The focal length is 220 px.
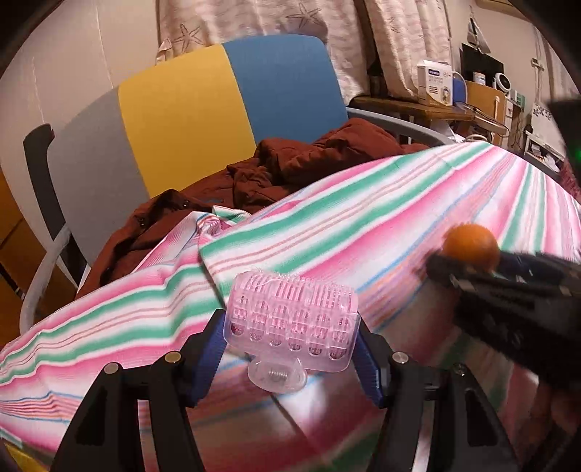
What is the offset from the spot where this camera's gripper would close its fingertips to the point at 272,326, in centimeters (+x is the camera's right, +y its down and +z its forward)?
(-0.5, -0.2, -3.2)

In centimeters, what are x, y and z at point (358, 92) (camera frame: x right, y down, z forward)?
(35.2, -76.9, 82.0)

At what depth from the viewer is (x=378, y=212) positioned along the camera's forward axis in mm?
201

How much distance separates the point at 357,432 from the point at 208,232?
20.0 centimetres

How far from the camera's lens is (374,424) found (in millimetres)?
81

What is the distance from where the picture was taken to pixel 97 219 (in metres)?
0.551

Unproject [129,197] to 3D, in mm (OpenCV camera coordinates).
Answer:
(-495, -179, 567)

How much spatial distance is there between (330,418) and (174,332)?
127 millimetres

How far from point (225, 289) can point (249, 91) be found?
666 millimetres

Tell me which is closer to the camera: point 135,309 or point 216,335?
point 216,335

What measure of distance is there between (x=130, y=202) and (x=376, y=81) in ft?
3.833

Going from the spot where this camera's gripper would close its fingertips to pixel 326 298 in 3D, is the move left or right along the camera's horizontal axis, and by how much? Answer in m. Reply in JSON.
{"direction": "right", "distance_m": 0.020}

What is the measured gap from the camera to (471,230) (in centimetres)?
11.2

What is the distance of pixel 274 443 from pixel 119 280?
0.771 feet

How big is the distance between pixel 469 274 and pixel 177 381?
0.139 meters

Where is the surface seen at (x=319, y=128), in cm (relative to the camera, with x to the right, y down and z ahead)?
(11.8, -43.3, 68.1)

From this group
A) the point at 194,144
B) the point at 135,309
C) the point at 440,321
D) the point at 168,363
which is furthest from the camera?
the point at 194,144

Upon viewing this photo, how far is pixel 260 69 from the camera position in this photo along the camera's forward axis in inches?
20.85

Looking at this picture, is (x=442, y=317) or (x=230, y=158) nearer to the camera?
(x=442, y=317)

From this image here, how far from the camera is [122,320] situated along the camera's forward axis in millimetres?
158

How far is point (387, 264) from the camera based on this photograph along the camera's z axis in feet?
0.517

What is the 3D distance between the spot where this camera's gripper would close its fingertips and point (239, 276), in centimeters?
3.8

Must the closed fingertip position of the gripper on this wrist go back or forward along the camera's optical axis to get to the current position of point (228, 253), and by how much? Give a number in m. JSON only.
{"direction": "forward", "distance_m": 0.045}

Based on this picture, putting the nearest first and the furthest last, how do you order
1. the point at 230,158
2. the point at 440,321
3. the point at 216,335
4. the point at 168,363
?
the point at 168,363 < the point at 216,335 < the point at 440,321 < the point at 230,158

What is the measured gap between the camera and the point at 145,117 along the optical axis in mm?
477

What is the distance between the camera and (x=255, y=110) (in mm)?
586

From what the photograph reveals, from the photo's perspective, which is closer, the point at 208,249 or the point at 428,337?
the point at 428,337
